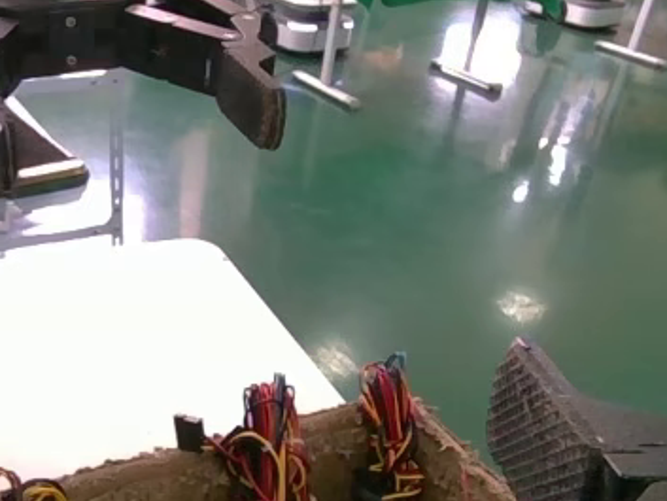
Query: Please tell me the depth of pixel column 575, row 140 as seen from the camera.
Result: Maybe 350.0 cm.
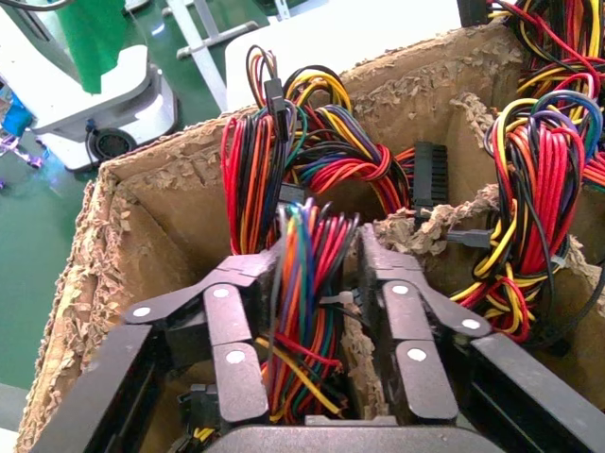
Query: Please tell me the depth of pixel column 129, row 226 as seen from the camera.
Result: Maybe 23.6 cm.
